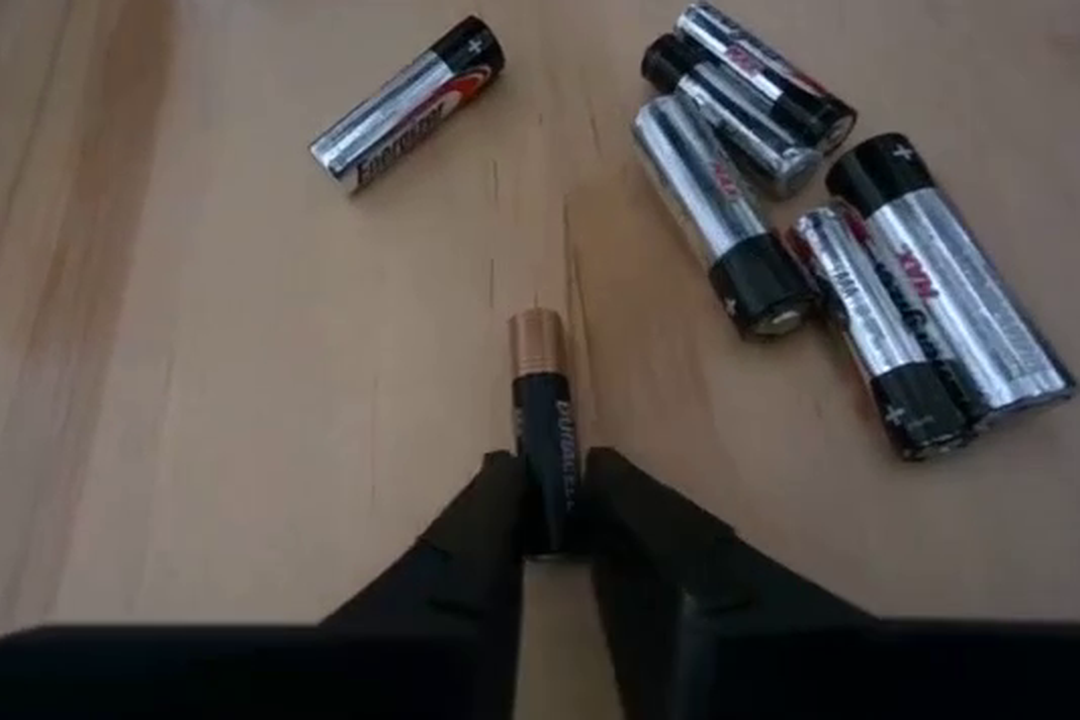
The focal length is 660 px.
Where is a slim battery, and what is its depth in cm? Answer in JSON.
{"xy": [925, 245], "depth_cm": 10.1}
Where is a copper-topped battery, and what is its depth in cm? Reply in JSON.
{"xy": [538, 344], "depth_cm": 11.6}
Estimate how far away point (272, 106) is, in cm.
17.4
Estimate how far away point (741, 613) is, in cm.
5.7
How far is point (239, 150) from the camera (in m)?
0.171
